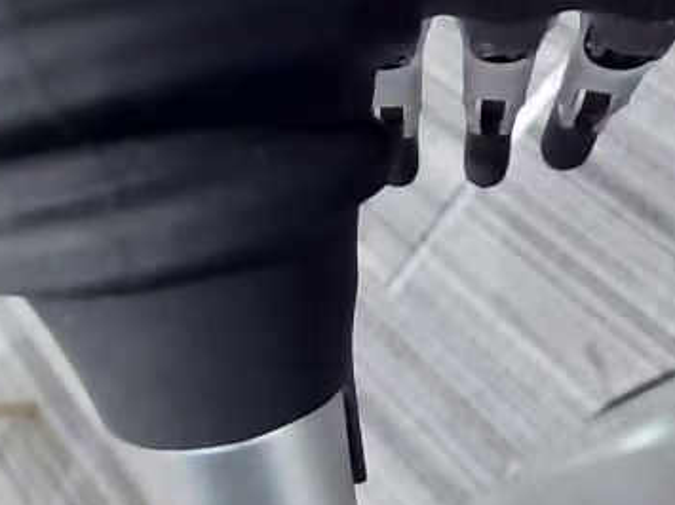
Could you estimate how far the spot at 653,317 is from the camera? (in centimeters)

approximately 44.0 centimeters

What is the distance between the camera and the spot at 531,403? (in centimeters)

approximately 47.5 centimeters

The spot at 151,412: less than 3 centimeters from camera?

nope

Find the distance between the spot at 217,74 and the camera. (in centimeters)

approximately 5.1 centimeters

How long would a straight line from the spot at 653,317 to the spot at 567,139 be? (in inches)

approximately 13.7 inches

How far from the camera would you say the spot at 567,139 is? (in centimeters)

approximately 16.0 centimeters

